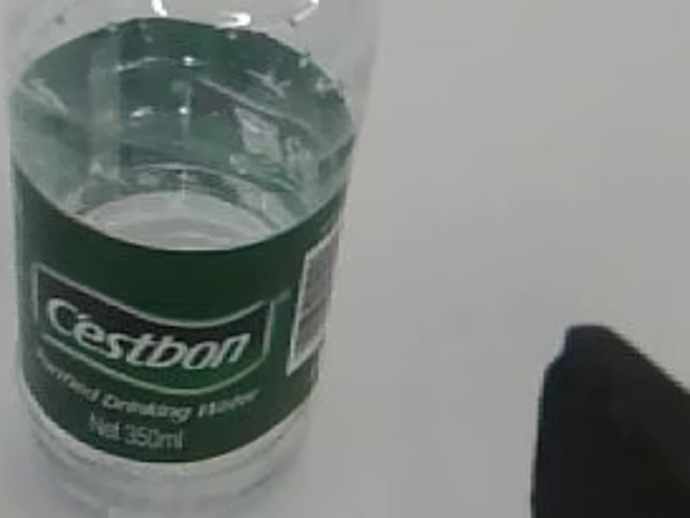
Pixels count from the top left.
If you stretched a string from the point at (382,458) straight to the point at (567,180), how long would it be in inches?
approx. 4.1 in
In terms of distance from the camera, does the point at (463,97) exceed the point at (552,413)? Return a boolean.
true
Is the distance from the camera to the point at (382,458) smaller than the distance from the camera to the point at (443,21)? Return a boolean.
true
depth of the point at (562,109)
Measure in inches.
approx. 13.8 in
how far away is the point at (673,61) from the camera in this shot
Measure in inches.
approx. 14.7 in
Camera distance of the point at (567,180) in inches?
approx. 13.0 in
